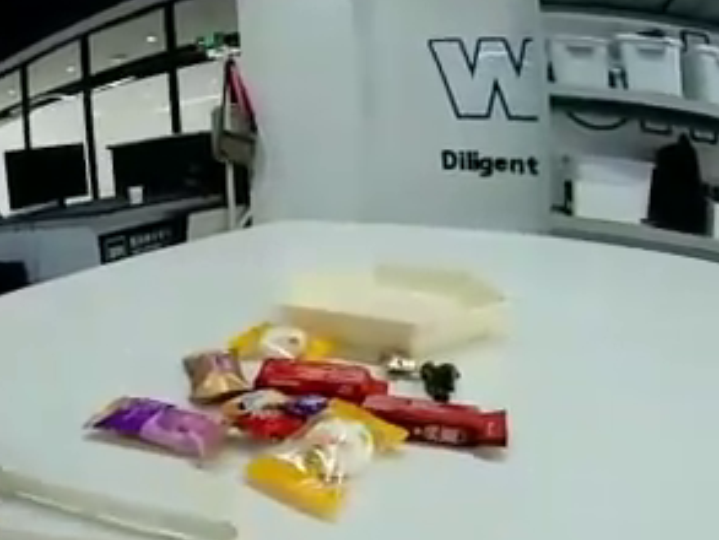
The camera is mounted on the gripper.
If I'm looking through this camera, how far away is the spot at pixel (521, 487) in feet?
0.8 feet.
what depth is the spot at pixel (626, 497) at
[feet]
0.7 feet.
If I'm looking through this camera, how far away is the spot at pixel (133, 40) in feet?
12.2 feet.
